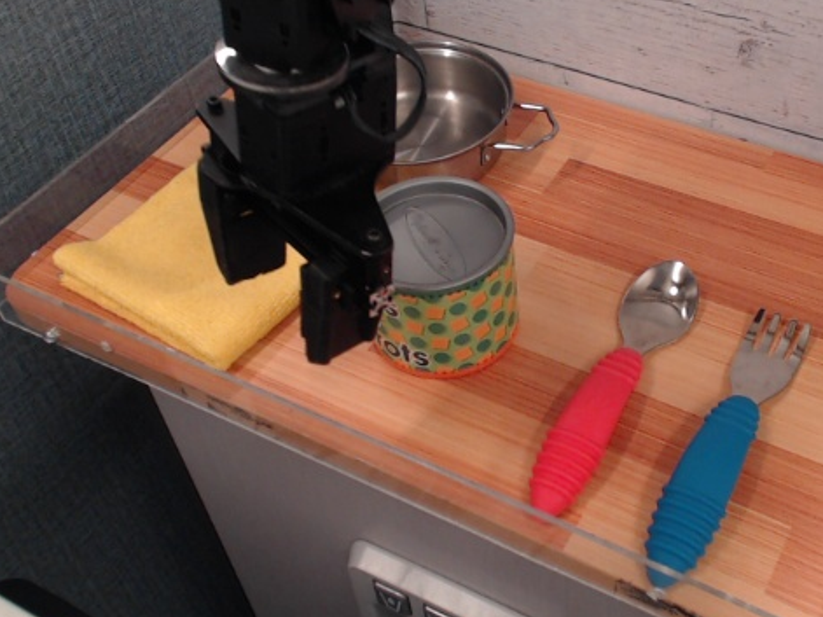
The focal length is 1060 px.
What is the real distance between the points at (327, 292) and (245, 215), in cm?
7.3
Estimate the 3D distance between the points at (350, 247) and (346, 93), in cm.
4.9
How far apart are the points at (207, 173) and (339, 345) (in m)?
0.077
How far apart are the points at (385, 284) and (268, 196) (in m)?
0.048
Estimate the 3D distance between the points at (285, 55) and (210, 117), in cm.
7.4
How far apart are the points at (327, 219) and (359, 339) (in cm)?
6.1
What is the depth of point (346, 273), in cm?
34.7
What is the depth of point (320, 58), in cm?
32.4
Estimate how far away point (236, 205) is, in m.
0.388
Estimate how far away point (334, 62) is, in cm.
33.0
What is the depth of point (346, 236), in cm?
33.8
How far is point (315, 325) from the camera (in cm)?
36.1
